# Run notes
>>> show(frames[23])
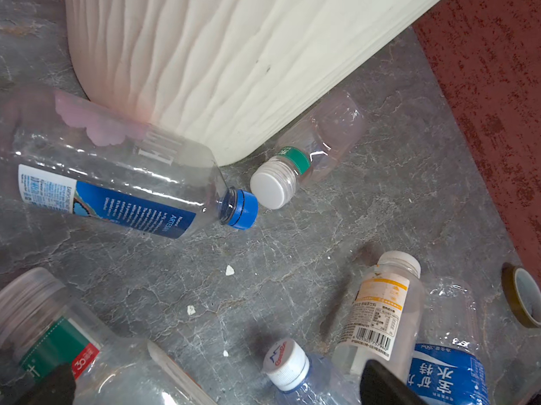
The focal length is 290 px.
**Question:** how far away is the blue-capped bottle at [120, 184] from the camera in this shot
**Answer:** 163 mm

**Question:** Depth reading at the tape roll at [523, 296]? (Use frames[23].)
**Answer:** 566 mm

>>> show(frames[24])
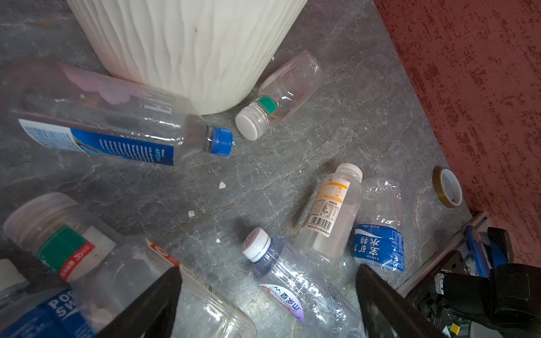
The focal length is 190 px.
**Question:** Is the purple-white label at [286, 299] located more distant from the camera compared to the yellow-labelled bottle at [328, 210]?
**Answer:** no

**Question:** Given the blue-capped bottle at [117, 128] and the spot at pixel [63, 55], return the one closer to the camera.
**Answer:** the blue-capped bottle at [117, 128]

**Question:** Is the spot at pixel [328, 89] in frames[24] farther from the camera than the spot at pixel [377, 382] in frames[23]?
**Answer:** yes

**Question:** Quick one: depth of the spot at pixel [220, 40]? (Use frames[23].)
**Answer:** 149 mm

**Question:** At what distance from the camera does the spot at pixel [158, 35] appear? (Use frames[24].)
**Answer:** 143 mm

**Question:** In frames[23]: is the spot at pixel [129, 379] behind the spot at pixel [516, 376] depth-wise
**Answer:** no

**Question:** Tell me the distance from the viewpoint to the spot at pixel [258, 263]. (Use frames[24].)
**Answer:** 205 mm

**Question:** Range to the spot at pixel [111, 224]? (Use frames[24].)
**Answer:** 191 mm

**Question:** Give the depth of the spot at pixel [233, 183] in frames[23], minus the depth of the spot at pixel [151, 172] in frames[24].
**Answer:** 77 mm

